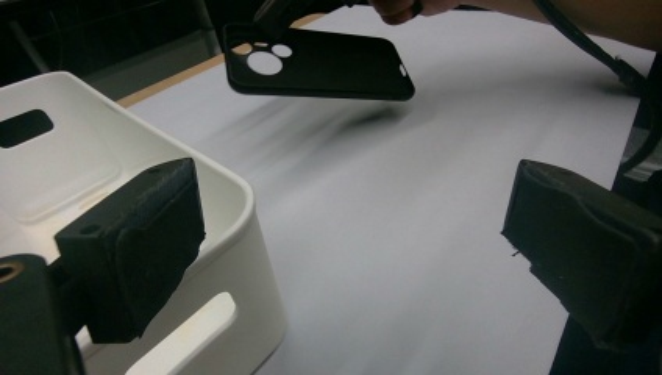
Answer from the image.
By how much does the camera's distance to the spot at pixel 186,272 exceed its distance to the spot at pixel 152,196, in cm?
2.0 centimetres
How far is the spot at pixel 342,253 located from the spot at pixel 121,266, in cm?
16.9 centimetres
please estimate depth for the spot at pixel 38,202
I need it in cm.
29.2 centimetres
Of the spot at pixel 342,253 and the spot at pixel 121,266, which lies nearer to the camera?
the spot at pixel 121,266
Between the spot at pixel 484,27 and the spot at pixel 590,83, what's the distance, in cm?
20.9 centimetres
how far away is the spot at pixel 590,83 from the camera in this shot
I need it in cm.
34.3 centimetres
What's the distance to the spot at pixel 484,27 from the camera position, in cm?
50.0 centimetres
